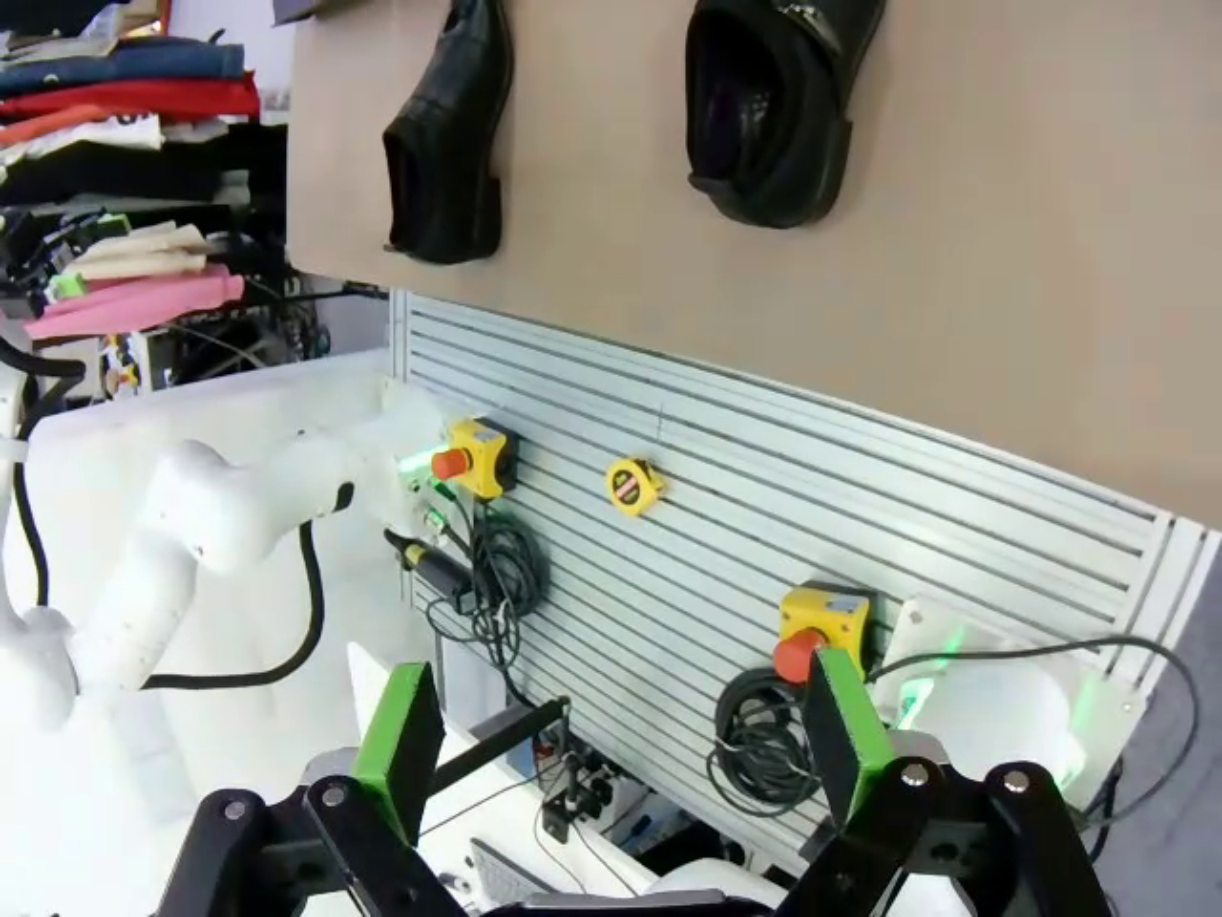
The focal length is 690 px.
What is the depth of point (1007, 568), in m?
0.502
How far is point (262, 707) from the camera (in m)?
2.075
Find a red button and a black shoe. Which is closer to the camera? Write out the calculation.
Red button: at (791, 658), depth ≈ 55.9 cm
Black shoe: at (440, 142), depth ≈ 50.8 cm
Compare the depths: 50.8 < 55.9
Closer to the camera: black shoe
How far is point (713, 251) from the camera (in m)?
0.465
